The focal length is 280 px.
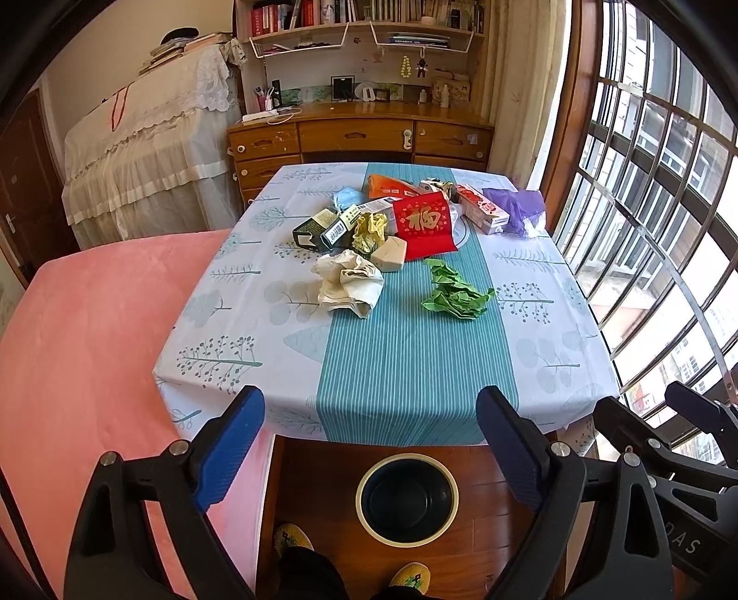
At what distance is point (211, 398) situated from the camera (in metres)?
0.310

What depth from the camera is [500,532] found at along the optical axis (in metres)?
0.626

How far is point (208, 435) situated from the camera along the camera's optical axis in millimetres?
76

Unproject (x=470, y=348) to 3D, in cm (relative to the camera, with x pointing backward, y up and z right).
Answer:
(-32.9, -4.4, 12.5)

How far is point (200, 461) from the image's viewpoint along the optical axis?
0.064m

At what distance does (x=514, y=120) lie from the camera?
0.722 meters

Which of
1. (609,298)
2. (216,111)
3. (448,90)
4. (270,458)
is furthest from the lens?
(448,90)

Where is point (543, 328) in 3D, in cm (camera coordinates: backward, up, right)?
(-34.5, -2.3, 24.6)

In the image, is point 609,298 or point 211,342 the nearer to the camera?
point 211,342

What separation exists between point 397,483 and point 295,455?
33.4 centimetres

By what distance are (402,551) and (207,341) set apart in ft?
2.600

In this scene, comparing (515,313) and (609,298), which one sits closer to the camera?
(515,313)

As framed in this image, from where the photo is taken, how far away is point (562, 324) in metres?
0.348

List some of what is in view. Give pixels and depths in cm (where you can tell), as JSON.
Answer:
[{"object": "red envelope", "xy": [425, 225], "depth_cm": 42.5}, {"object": "dark bin", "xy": [407, 496], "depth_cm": 72.9}, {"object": "pink bed", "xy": [93, 345]}, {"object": "purple bag", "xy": [519, 208], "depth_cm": 45.9}, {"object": "beige box", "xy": [389, 253], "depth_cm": 40.6}, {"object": "table", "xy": [391, 369], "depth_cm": 31.3}]

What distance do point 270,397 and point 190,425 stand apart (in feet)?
0.595

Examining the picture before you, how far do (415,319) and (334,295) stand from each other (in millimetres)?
106

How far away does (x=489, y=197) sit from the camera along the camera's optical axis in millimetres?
506

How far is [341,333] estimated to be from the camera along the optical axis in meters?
0.345
